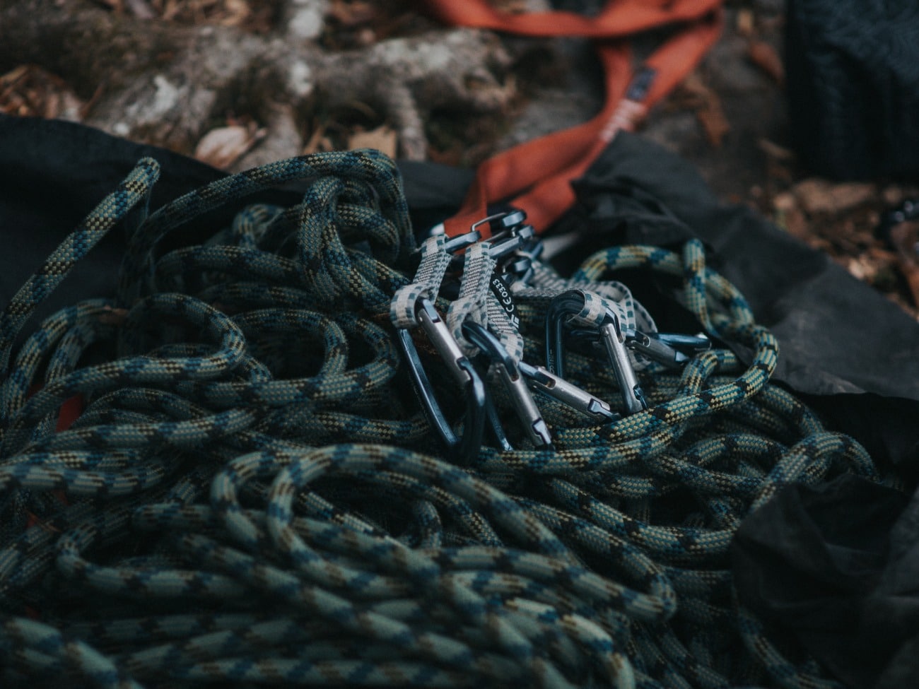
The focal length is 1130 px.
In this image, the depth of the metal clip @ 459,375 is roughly 50.3 cm.
